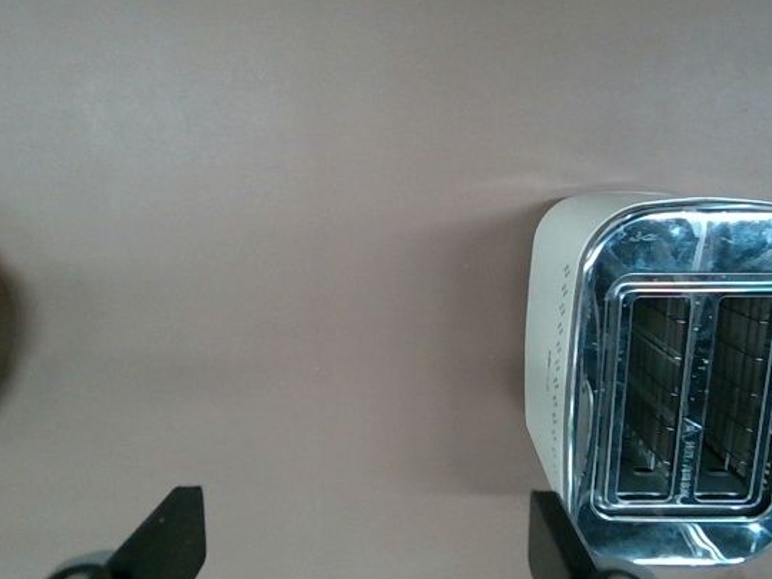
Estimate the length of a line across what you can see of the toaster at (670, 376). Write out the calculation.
Physical size ≈ 24.2 cm
Edge pixels: (656, 564), (684, 199)
Size in pixels = √((684 − 656)² + (564 − 199)²) = 366 px
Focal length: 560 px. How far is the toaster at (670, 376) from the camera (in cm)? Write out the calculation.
Depth = focal length × physical size / size in pixels = 560 × 24.2 / 366 = 37.0 cm
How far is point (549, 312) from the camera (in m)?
0.409
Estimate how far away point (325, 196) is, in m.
0.503
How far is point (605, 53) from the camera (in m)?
0.471
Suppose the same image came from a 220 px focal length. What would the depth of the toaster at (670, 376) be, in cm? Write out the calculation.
Depth = focal length × physical size / size in pixels = 220 × 24.2 / 366 = 14.5 cm
